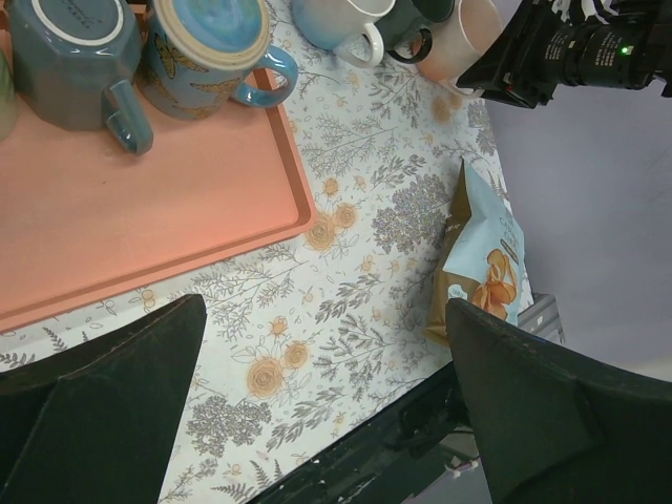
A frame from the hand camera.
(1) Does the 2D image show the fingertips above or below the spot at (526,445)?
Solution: Above.
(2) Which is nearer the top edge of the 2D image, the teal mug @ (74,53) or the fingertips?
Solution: The teal mug @ (74,53).
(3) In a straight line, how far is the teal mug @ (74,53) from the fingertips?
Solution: 225 millimeters.
